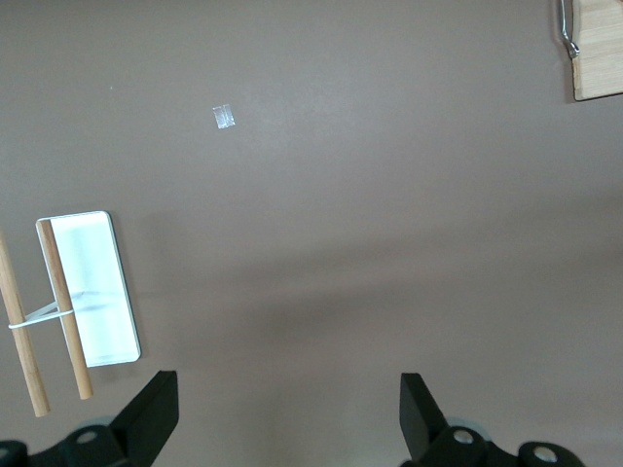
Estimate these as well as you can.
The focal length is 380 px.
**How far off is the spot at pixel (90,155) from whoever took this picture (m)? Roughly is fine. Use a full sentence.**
In this image, the depth of the spot at pixel (90,155) is roughly 0.54 meters.

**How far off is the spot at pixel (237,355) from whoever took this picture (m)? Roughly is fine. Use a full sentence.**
Looking through the camera, the spot at pixel (237,355) is about 0.60 meters away.

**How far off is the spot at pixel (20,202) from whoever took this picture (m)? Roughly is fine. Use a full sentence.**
Judging by eye, the spot at pixel (20,202) is 0.55 meters from the camera.

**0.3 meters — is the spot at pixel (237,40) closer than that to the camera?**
no

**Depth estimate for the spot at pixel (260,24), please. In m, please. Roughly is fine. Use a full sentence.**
Looking through the camera, the spot at pixel (260,24) is about 0.52 meters away.

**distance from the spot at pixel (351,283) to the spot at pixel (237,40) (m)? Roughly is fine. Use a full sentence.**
The direct distance between the spot at pixel (351,283) and the spot at pixel (237,40) works out to 0.39 meters.

